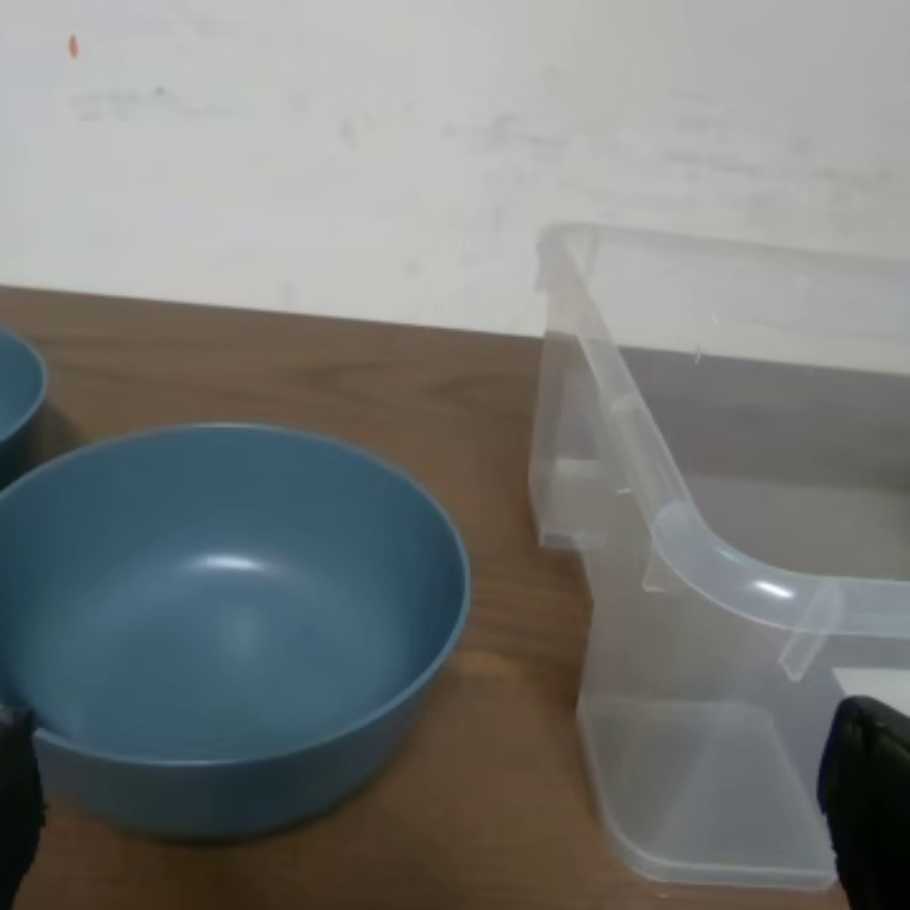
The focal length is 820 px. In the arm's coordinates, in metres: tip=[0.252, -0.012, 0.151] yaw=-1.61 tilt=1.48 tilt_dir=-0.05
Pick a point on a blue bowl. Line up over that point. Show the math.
Blue bowl: at (203, 595)
Spot straight below the gripper: below the picture
Offset right in the picture: about -0.067 m
Offset up in the picture: about 0.197 m
Picture right, in the arm's axes = (cos(yaw), sin(yaw)) = (cos(-1.61), sin(-1.61)) = (-0.039, -0.999)
Picture up, in the arm's axes = (-sin(yaw), cos(yaw)) = (0.999, -0.039)
Move = offset right * picture right + offset up * picture up = -0.067 * (-0.039, -0.999) + 0.197 * (0.999, -0.039) = (0.199, 0.059) m
Target = tip + move = (0.252, -0.012) + (0.199, 0.059) = (0.451, 0.047) m
Distance to move = sqrt(0.199^2 + 0.059^2) = 0.208 m
Lined up before the move (within 0.02 m)? 0.208 >= 0.02, so no
